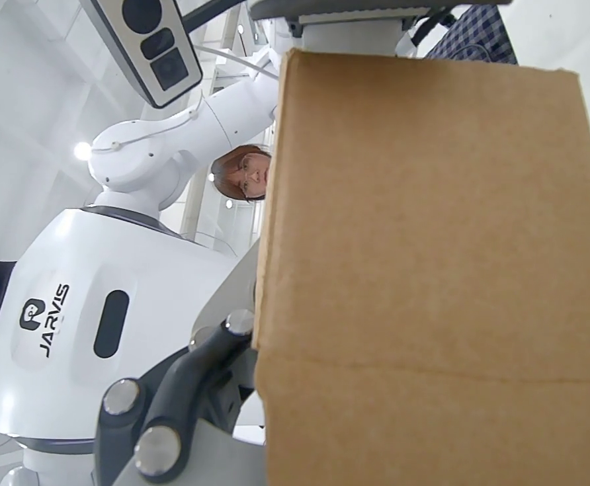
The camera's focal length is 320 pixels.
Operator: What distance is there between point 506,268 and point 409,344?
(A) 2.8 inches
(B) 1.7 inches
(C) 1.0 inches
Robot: C
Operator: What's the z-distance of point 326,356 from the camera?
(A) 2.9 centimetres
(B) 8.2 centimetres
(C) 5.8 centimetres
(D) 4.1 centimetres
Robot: C
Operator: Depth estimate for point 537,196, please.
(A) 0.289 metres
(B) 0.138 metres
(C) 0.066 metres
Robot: C
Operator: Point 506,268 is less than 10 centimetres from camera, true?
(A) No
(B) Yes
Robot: B
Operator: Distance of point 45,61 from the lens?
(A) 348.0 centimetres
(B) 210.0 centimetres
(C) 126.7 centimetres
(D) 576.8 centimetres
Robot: A
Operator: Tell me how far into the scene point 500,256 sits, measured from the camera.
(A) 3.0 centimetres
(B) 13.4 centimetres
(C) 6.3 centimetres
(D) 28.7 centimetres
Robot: C
